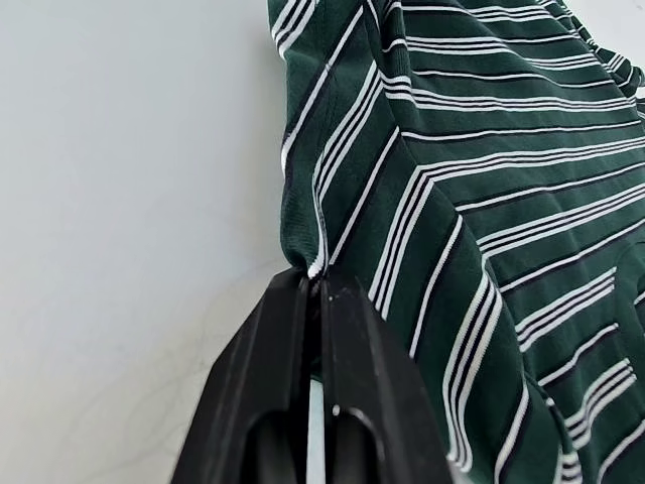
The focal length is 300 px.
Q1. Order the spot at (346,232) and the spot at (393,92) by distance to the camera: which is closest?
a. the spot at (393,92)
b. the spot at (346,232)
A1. b. the spot at (346,232)

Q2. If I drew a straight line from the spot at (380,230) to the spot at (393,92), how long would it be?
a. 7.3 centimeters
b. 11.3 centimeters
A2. a. 7.3 centimeters

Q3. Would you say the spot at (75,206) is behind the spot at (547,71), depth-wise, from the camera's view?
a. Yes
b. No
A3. b. No

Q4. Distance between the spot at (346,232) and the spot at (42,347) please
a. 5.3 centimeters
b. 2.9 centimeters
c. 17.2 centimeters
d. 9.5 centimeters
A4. d. 9.5 centimeters

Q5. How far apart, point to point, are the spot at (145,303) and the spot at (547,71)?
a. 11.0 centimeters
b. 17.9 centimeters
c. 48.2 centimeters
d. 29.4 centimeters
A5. d. 29.4 centimeters

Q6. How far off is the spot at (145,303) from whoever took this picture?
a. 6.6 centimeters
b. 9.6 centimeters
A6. b. 9.6 centimeters

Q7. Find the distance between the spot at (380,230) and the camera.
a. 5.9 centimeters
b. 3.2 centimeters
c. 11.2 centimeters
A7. c. 11.2 centimeters

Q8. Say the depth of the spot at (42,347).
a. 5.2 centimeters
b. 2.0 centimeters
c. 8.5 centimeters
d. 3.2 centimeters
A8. c. 8.5 centimeters

